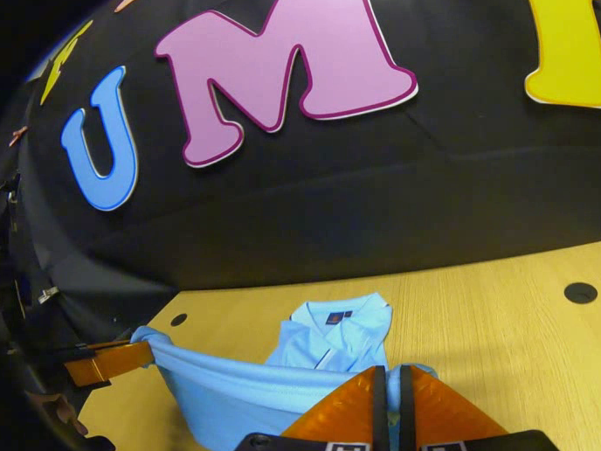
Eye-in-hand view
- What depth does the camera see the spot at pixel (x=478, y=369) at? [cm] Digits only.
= 23.0
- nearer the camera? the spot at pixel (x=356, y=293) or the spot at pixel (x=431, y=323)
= spot at pixel (x=431, y=323)
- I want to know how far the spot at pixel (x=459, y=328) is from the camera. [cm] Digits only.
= 30.5
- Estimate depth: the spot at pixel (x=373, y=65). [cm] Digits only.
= 28.5
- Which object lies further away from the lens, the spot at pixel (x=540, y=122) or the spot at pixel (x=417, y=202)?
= spot at pixel (x=417, y=202)
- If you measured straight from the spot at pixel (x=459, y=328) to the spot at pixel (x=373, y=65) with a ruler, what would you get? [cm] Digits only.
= 40.6
